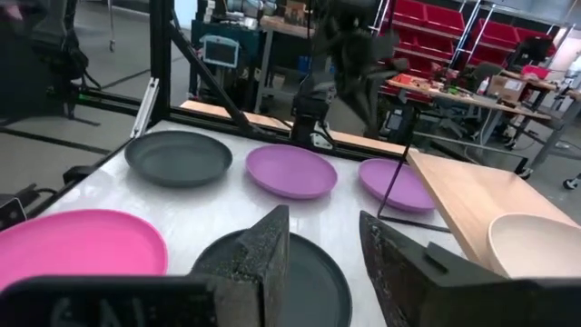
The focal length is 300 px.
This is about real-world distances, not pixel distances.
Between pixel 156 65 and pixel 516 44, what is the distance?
4456 millimetres

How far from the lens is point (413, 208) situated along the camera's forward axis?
581 millimetres

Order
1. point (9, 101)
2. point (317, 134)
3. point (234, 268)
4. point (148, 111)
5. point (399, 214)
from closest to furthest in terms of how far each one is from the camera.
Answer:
point (234, 268) < point (399, 214) < point (148, 111) < point (317, 134) < point (9, 101)

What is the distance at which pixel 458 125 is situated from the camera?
11.903ft

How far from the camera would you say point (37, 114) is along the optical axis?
7.181 ft

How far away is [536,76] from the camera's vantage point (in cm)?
330.6

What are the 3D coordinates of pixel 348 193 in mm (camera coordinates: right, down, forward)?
(117, 57, 613)

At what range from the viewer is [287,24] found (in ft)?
8.517

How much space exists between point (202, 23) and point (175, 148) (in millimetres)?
2201

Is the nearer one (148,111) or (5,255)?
(5,255)

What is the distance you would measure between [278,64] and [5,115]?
7.323 ft

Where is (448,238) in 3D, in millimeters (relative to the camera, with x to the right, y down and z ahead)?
(294, 137, 550)

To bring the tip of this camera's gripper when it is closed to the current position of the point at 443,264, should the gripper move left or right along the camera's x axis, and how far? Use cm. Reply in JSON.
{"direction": "right", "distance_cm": 2.2}

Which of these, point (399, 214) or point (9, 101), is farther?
point (9, 101)

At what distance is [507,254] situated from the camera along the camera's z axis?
11.25 inches

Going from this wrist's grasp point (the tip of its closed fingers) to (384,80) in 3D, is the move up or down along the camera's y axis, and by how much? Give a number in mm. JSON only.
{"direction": "up", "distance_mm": 153}

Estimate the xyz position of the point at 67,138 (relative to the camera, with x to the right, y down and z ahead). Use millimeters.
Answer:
(-1572, -190, 2044)

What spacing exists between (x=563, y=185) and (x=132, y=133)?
408.1cm

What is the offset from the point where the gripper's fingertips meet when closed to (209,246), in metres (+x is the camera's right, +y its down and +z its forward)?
(-0.117, 0.086, 0.269)

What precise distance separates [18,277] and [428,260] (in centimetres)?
41.5

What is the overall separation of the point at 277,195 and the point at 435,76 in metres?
3.157

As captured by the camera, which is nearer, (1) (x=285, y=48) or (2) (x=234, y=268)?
(2) (x=234, y=268)

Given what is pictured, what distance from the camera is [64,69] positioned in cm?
67.8

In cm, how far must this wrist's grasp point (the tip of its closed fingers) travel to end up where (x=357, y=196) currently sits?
51.9

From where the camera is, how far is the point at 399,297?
0.240 feet

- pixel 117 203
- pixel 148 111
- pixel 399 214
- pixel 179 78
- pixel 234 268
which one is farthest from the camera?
pixel 179 78

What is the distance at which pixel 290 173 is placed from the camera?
0.628 meters
